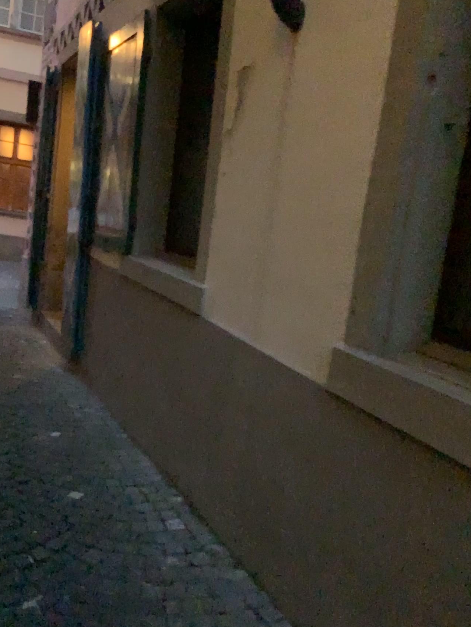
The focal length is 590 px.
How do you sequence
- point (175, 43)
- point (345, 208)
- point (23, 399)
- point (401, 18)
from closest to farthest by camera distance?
point (401, 18) < point (345, 208) < point (175, 43) < point (23, 399)

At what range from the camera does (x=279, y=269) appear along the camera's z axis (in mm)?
2291

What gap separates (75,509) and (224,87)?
2.05 metres

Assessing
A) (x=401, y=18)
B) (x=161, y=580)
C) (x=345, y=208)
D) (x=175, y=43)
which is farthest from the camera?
(x=175, y=43)

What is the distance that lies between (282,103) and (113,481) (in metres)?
1.98

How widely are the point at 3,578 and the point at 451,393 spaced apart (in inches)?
67.3

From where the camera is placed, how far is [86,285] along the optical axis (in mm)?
4697

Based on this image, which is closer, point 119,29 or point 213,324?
point 213,324

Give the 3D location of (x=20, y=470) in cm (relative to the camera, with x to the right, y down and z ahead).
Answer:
(-110, 80, 301)

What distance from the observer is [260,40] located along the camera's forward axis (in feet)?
8.14

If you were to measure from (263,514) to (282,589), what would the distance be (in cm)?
26

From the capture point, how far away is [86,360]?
470 centimetres

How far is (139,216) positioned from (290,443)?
2.18m

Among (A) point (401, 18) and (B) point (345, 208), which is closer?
(A) point (401, 18)

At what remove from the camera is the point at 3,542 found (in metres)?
2.37

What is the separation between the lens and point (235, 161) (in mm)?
2632

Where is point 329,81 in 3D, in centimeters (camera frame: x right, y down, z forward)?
(33, -81, 203)

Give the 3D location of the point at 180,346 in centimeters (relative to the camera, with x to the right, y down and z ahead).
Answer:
(-29, 17, 305)

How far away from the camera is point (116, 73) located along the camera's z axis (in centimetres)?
426

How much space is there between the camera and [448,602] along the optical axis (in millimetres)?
1495

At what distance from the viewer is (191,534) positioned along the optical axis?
2588 mm

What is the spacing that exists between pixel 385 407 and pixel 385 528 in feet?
1.12

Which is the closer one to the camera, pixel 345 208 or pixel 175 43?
pixel 345 208
